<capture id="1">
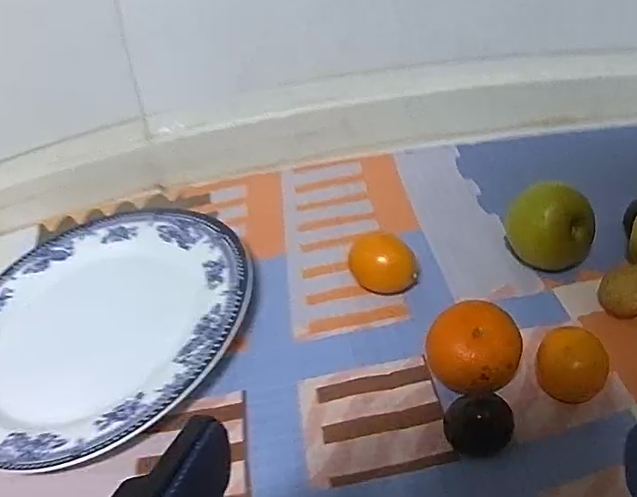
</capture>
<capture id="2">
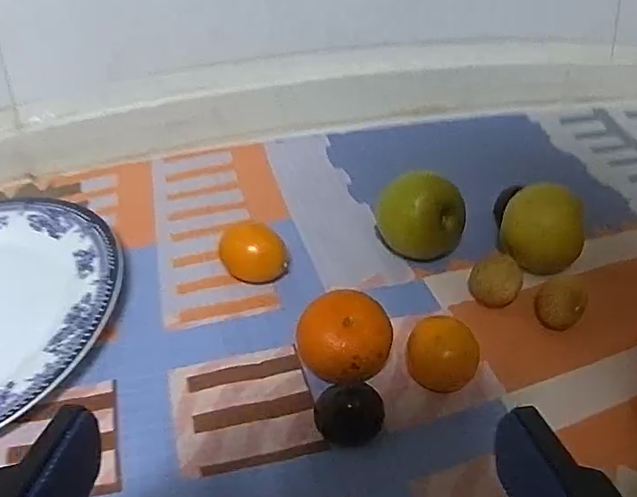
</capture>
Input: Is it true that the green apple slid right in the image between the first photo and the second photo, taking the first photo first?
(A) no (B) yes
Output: A
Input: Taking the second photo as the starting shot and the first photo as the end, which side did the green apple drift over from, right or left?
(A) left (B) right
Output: A
